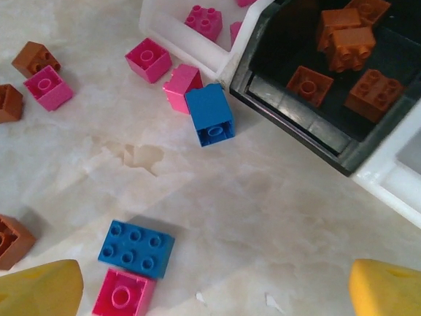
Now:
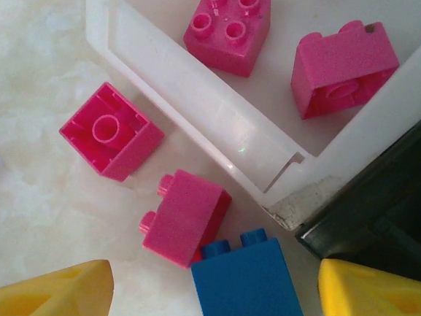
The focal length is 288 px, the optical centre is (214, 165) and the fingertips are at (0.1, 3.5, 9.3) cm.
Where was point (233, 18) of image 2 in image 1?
[204, 18]
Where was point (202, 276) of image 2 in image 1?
[189, 97]
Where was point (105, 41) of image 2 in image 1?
[147, 25]
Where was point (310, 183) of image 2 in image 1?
[229, 61]
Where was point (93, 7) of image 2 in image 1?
[144, 12]
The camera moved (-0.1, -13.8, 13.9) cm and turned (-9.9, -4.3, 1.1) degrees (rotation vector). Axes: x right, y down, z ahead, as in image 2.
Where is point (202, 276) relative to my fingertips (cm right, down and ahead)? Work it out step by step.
In image 1: (189, 97)
Lens distortion: small
With the camera's turn undone = (189, 97) rotated by (9.9, 4.3, -1.1) degrees = (208, 42)
Disparity in y = 42 − 276 = -234 px
Pixels from centre = 42 − 165 = -123 px
Depth = (focal length × move down − pixels from centre × move ahead) ÷ disparity = (288 × (-13.8) − (-123) × 13.9) ÷ (-234) = (-3974.4 − (-1709.7)) ÷ (-234) = -2264.7 ÷ (-234) = 9.7 cm
Right of the camera = (x − centre x) × depth ÷ focal length = (202 − 214) × 9.7 ÷ 288 = -0.4 cm
Down from the camera = (y − centre y) × depth ÷ focal length = (276 − 165) × 9.7 ÷ 288 = 3.7 cm
From the fingertips = (right, down, depth) − fingertips = (-0.4, 3.7, 9.7) − (0.1, 3.5, 9.3) = (-0.5, 0.2, 0.4) cm
Between the fingers? yes
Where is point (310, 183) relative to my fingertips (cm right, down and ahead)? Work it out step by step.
In image 1: (229, 61)
Lens distortion: small
With the camera's turn undone = (229, 61) rotated by (9.9, 4.3, -1.1) degrees = (250, -1)
Disparity in y = -1 − 183 = -184 px
Pixels from centre = -1 − 165 = -166 px
Depth = (focal length × move down − pixels from centre × move ahead) ÷ disparity = (288 × (-13.8) − (-166) × 13.9) ÷ (-184) = (-3974.4 − (-2307.4)) ÷ (-184) = -1667 ÷ (-184) = 9.1 cm
Right of the camera = (x − centre x) × depth ÷ focal length = (310 − 214) × 9.1 ÷ 288 = 3.0 cm
Down from the camera = (y − centre y) × depth ÷ focal length = (183 − 165) × 9.1 ÷ 288 = 0.6 cm
From the fingertips = (right, down, depth) − fingertips = (3.0, 0.6, 9.1) − (0.1, 3.5, 9.3) = (2.9, -2.9, -0.2) cm
Between the fingers? no
